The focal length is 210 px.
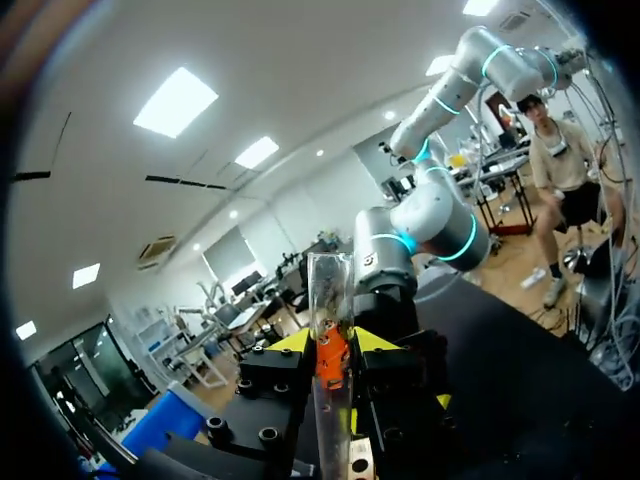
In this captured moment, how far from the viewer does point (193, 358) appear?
3.009 m

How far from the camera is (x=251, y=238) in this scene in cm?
501.9

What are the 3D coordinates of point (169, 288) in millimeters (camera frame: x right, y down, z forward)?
(-3996, 942, 4105)

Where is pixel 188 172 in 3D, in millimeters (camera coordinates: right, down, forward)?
(-1765, -970, 2080)

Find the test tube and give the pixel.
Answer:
[329,293]

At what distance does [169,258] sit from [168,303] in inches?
42.38

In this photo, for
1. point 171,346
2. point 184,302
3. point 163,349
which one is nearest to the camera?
point 163,349

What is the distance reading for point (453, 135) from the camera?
4.380m

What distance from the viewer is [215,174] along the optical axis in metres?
2.612

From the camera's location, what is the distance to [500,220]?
2128 mm

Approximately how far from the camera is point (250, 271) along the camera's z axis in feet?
16.429

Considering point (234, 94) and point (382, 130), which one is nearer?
point (234, 94)

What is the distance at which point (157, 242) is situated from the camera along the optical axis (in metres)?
2.925

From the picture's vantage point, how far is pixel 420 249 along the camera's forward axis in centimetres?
34.3

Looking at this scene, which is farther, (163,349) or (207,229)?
(207,229)

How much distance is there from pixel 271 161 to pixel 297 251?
89.12 inches

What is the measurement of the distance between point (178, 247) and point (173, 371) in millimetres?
2641

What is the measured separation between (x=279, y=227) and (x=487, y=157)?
4709 mm
